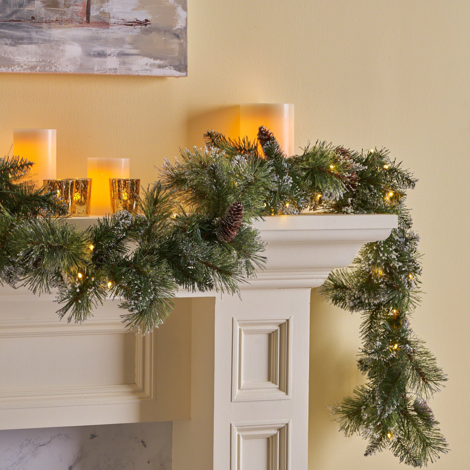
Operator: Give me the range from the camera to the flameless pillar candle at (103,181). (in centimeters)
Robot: 144.3
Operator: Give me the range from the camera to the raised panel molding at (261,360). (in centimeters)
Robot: 146.9
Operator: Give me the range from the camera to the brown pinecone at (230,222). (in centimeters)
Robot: 111.1
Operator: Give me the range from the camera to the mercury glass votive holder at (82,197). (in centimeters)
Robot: 135.2
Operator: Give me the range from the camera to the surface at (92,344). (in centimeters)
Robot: 156.8
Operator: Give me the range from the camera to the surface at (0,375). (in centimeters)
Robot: 152.8
